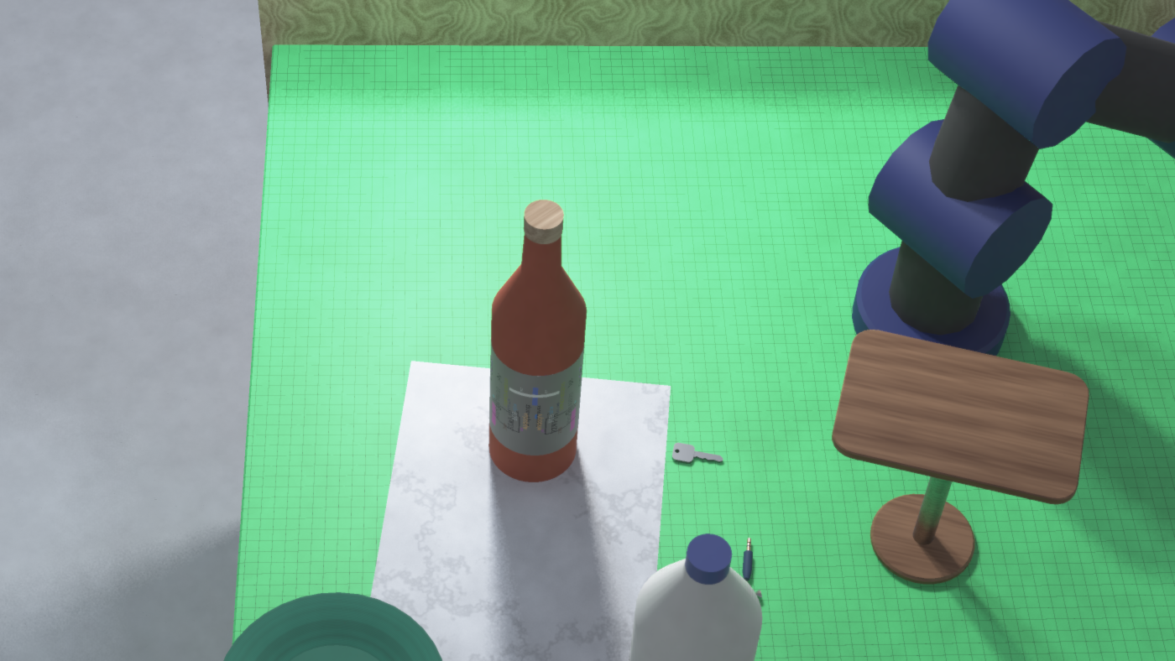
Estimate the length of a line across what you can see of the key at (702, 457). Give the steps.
Real size ≈ 4.3 cm
Endpoints: (673, 451), (722, 461)
Size in pixels = sqrt((722 - 673)^2 + (461 - 451)^2) = 50 px
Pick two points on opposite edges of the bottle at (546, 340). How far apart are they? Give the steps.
Real size ≈ 7.4 cm
Endpoints: (491, 339), (584, 342)
Size in pixels = sqrt((584 - 491)^2 + (342 - 339)^2) = 93 px
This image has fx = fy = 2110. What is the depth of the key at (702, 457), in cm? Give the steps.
Depth = focal length * real size / size in pixels = 2110 * 4.3 / 50 = 181.5 cm
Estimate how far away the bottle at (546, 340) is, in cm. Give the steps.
Depth = focal length * real size / size in pixels = 2110 * 7.4 / 93 = 167.9 cm
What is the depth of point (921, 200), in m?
1.767
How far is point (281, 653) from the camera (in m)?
1.673
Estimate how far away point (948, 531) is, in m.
1.776
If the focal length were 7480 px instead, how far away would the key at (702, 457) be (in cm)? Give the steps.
Depth = focal length * real size / size in pixels = 7480 * 4.3 / 50 = 643.3 cm
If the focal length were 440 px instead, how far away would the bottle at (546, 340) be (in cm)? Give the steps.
Depth = focal length * real size / size in pixels = 440 * 7.4 / 93 = 35.0 cm
